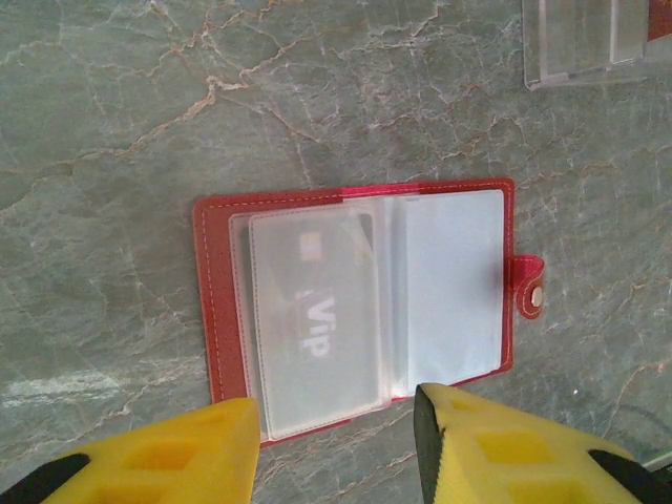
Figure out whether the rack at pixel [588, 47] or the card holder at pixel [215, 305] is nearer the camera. the card holder
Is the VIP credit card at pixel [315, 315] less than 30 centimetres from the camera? yes
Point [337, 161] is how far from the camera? 17.1 centimetres
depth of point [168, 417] 15.8 centimetres
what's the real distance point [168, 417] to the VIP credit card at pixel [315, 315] 6.8 centimetres
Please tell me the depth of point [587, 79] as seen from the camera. 22.5 centimetres
